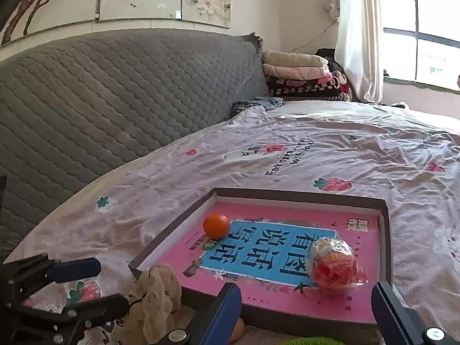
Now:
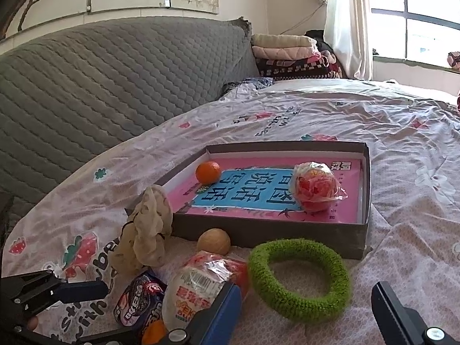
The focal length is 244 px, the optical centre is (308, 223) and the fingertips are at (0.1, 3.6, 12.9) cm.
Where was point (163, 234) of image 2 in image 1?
[173, 311]
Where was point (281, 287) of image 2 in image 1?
out of view
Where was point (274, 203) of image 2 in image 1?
[288, 275]
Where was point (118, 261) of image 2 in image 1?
[126, 337]
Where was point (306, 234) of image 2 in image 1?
[325, 328]
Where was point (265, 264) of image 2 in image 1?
out of view
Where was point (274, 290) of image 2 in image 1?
out of view
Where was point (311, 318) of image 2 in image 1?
out of view
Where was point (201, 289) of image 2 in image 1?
out of view
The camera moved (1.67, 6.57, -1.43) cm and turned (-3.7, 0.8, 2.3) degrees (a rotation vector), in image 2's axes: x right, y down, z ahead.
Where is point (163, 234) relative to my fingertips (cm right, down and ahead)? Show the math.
Match in image 1: (173, 311)
Lens distortion: too large to triangulate
Estimated depth ≈ 21.7 cm
Right of the camera ≈ -14.7 cm
Down from the camera ≈ 1.1 cm
From the fingertips = (right, down, depth) - fingertips = (-14.7, 1.1, 21.7) - (0.1, 3.6, 12.9) = (-14.8, -2.5, 8.8) cm
Would the fingertips close on that exact spot? no
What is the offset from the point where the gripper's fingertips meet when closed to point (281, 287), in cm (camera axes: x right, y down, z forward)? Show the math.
Match in image 1: out of view, so can't triangulate
Estimated depth ≈ 15.0 cm
Right of the camera ≈ -1.7 cm
Down from the camera ≈ 4.1 cm
From the fingertips = (right, down, depth) - fingertips = (-1.7, 4.1, 15.0) - (0.1, 3.6, 12.9) = (-1.8, 0.5, 2.1) cm
Would the fingertips close on that exact spot? no
